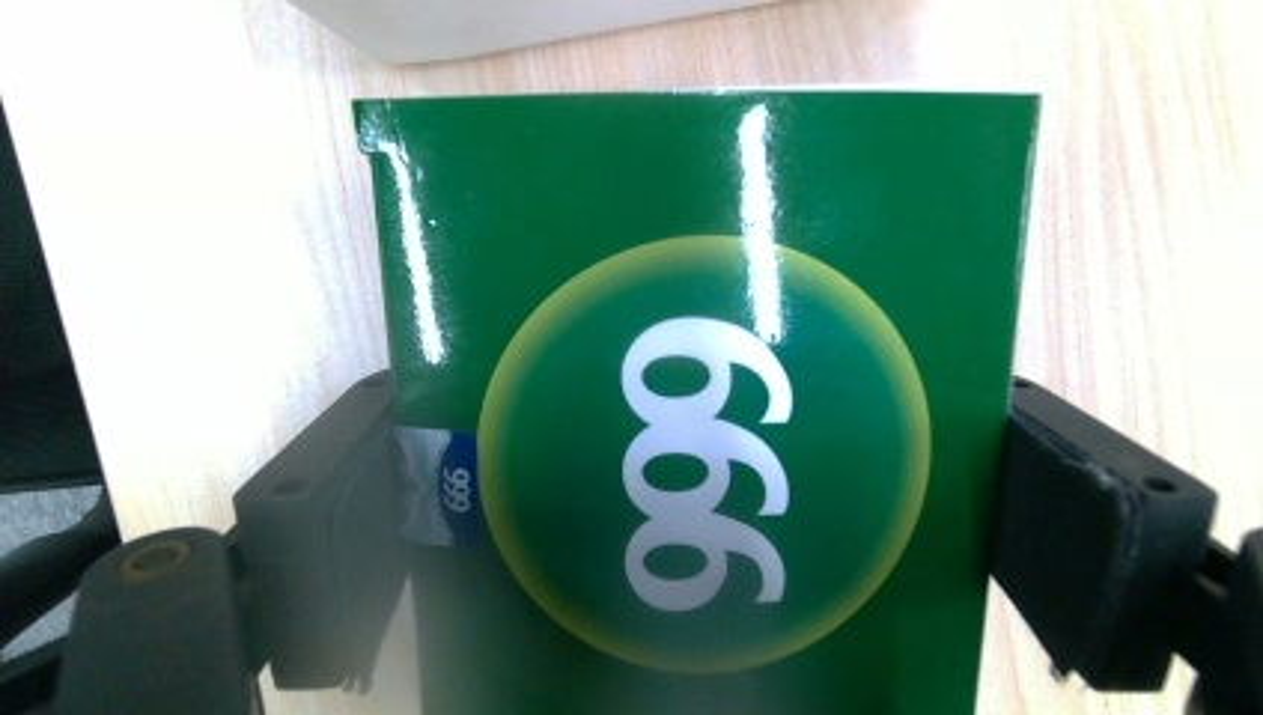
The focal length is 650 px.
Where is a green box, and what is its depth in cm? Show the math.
Position in the image: (701, 269)
Endpoints: (397, 402), (1008, 402)
Apparent size = 1008 - 397 = 611 px
Physical size ≈ 7.3 cm
Depth = focal length · physical size / apparent size = 650 · 7.3 / 611 = 7.8 cm
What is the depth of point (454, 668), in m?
0.09
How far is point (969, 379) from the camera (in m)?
0.08
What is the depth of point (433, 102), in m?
0.07
